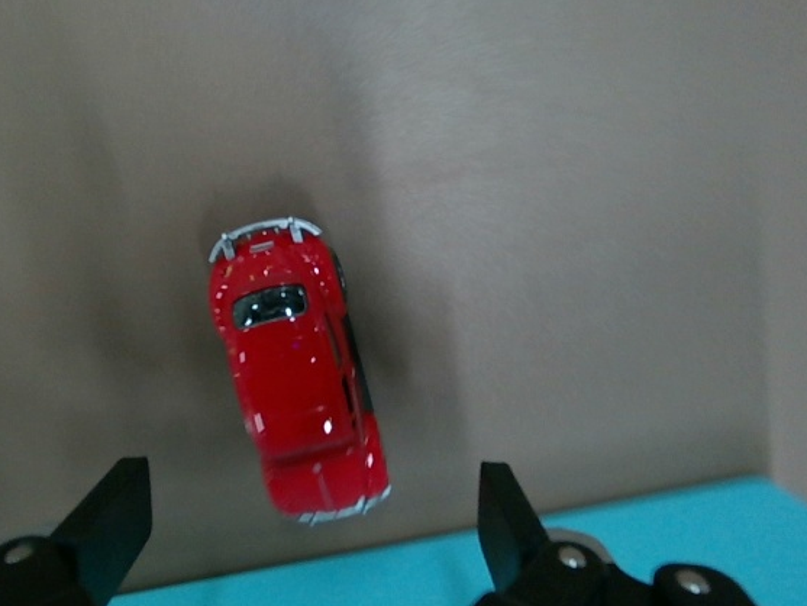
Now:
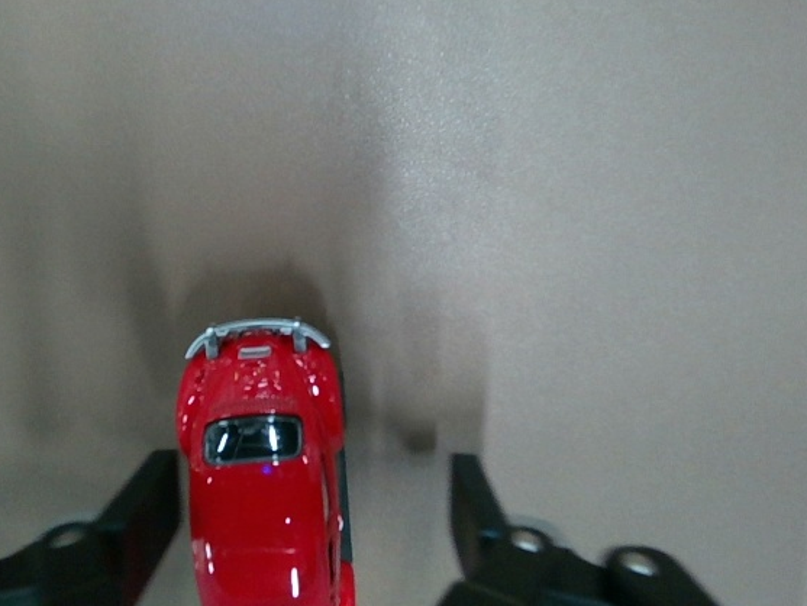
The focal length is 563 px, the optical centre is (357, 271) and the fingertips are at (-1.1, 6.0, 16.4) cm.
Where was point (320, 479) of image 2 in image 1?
[332, 330]
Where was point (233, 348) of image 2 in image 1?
[246, 248]
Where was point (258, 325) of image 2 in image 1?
[261, 225]
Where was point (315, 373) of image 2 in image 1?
[311, 254]
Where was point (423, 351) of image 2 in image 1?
[411, 233]
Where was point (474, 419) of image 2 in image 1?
[465, 284]
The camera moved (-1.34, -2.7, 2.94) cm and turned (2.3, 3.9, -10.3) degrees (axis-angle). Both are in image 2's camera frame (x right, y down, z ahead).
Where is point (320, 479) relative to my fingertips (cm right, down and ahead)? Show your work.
Same point in image 1: (332, 330)
Lens distortion: small
Corrected for the turn = (332, 330) rotated by (-2.3, -3.9, 10.3) degrees = (281, 344)
Disparity in y = 344 - 479 = -135 px
Pixels from centre = 344 - 271 = 73 px
Depth = (focal length × move down - pixels from centre × move ahead) / disparity = (563 × (-2.7) - 73 × 2.94) / (-135) = (-1520.1 - 214.62) / (-135) = -1734.72 / (-135) = 12.8 cm
Right of the camera = (x - centre x) × depth / focal length = (320 - 357) × 12.8 / 563 = -0.8 cm
Down from the camera = (y - centre y) × depth / focal length = (479 - 271) × 12.8 / 563 = 4.7 cm
Offset = (right, down, depth) - fingertips = (-0.8, 4.7, 12.8) - (-1.1, 6.0, 16.4) = (0.3, -1.3, -3.6) cm
Is that point where the fingertips would close? maybe
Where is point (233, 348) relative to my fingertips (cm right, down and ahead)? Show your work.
Same point in image 1: (246, 248)
Lens distortion: small
Corrected for the turn = (246, 248) rotated by (-2.3, -3.9, 10.3) degrees = (210, 247)
Disparity in y = 247 - 348 = -101 px
Pixels from centre = 247 - 271 = -24 px
Depth = (focal length × move down - pixels from centre × move ahead) / disparity = (563 × (-2.7) - (-24) × 2.94) / (-101) = (-1520.1 - (-70.56)) / (-101) = -1449.54 / (-101) = 14.4 cm
Right of the camera = (x - centre x) × depth / focal length = (233 - 357) × 14.4 / 563 = -3.2 cm
Down from the camera = (y - centre y) × depth / focal length = (348 - 271) × 14.4 / 563 = 2.0 cm
Offset = (right, down, depth) - fingertips = (-3.2, 2.0, 14.4) - (-1.1, 6.0, 16.4) = (-2.1, -4.0, -2.0) cm
Is that point where the fingertips would close? no
